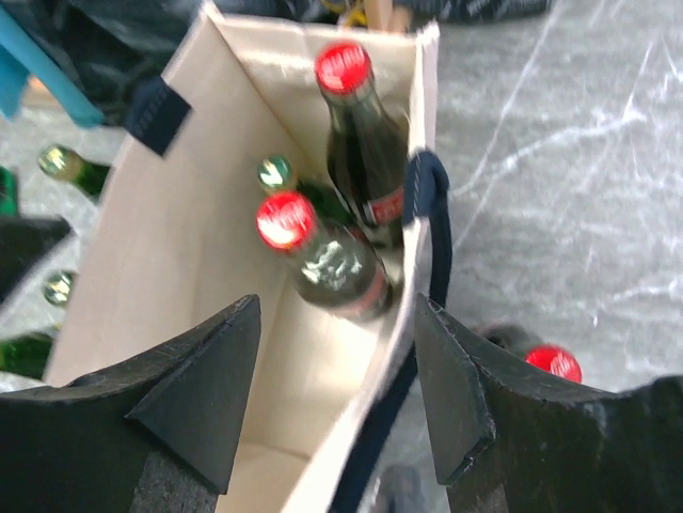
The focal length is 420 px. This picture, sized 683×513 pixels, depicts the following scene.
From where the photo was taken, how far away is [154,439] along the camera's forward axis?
2.79 inches

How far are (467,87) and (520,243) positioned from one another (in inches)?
7.66

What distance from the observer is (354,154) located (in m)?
0.258

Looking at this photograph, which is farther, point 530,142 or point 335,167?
point 530,142

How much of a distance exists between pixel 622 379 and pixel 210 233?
0.406 m

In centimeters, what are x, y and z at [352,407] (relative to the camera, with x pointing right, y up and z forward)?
(0.2, -7.6, 20.8)

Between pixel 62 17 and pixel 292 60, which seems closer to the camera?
pixel 292 60

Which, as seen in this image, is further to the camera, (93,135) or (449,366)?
(93,135)

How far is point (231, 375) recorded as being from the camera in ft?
0.372

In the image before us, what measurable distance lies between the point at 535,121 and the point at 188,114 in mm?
378

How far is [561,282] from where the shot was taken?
1.408 feet

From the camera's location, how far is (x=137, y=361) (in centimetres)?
8.9

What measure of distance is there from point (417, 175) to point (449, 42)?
38.4 cm

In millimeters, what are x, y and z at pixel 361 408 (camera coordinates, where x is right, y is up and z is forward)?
(6, -74, 200)

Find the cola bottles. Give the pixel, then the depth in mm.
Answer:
(336, 268), 252 mm

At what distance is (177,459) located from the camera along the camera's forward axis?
0.263 feet

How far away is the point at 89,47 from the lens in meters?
0.345

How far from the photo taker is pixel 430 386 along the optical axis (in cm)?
11.5
